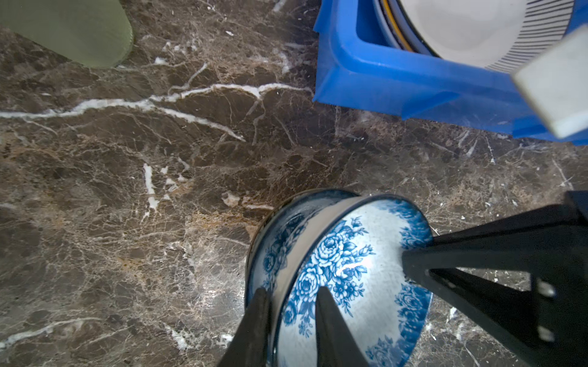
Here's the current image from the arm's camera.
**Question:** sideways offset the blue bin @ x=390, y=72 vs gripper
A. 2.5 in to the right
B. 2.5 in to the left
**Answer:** A

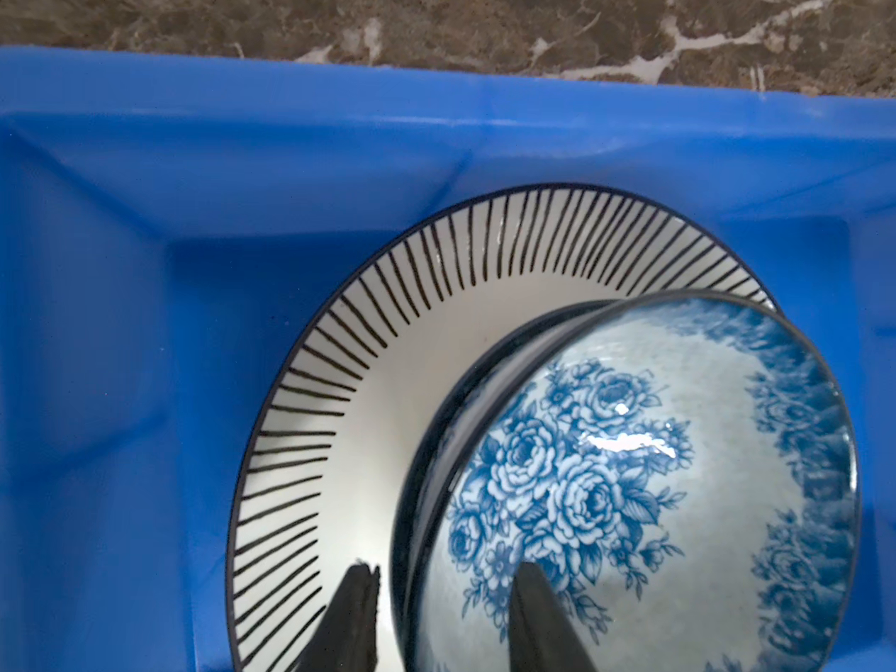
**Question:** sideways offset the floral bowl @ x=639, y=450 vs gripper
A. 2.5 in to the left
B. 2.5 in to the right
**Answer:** B

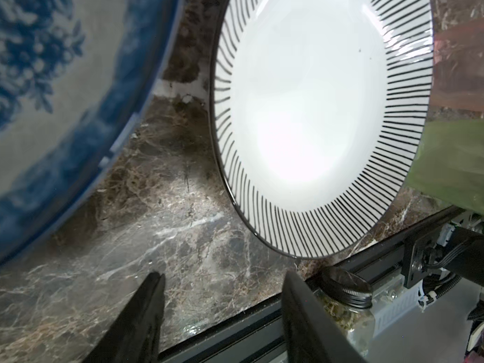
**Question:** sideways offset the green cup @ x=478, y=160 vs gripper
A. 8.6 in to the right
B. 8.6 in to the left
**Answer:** A

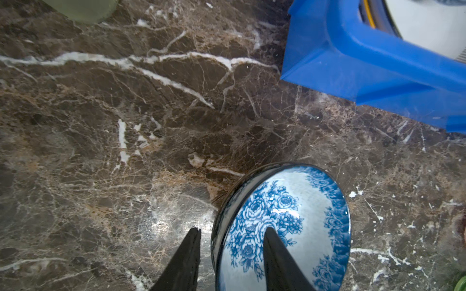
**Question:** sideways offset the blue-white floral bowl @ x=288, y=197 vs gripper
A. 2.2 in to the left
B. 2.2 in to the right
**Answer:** B

